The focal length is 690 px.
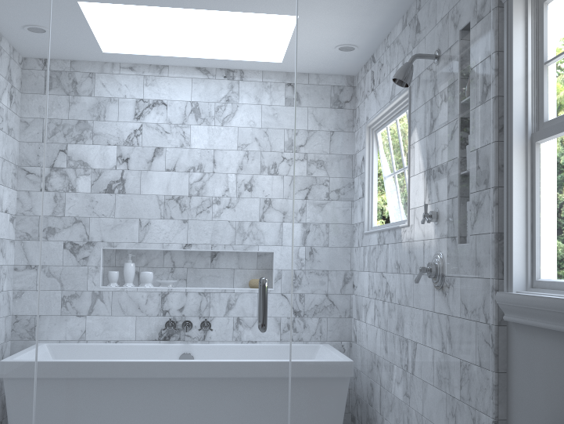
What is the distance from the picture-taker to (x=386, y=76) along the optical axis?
7.08m

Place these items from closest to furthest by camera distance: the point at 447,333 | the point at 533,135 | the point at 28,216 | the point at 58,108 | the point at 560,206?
the point at 533,135 < the point at 447,333 < the point at 28,216 < the point at 58,108 < the point at 560,206

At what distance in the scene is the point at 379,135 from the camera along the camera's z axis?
23.4 ft

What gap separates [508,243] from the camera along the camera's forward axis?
7.67 ft

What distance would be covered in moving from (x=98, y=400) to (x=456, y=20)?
4586mm

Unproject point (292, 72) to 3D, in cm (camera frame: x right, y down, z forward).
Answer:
(12, -153, 763)

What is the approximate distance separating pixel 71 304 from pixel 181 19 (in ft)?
10.7

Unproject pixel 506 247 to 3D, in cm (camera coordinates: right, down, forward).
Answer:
(77, 12, 236)

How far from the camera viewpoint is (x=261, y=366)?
5420 millimetres

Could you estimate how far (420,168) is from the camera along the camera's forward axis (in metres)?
6.11

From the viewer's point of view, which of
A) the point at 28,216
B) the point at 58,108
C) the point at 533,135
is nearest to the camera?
the point at 533,135

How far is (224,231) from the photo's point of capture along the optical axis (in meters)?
6.64

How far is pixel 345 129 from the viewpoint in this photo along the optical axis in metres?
7.46

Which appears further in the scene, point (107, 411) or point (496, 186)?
point (107, 411)

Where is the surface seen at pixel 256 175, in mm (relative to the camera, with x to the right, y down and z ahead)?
(-258, -369, 6990)

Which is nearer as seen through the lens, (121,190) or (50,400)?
(50,400)

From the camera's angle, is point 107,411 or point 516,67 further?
point 107,411

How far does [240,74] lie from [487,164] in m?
3.03

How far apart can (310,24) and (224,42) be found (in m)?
0.99

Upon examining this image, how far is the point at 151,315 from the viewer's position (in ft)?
20.3

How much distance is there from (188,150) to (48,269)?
177cm

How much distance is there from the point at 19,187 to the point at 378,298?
3553mm

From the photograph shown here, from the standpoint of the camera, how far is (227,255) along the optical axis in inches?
261
